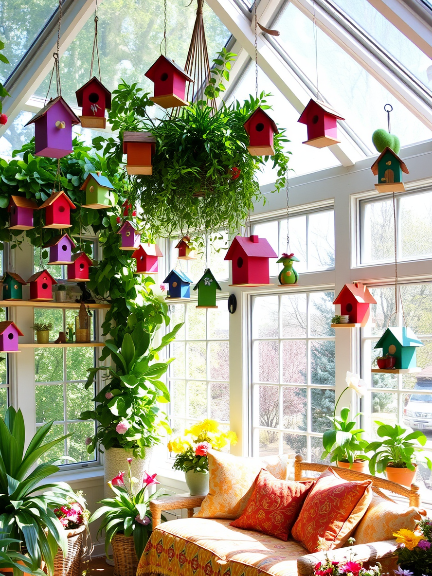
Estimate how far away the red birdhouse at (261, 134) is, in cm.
263.9
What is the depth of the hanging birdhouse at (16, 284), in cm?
441.4
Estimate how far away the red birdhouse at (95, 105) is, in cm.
262.1
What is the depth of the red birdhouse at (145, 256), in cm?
395.3
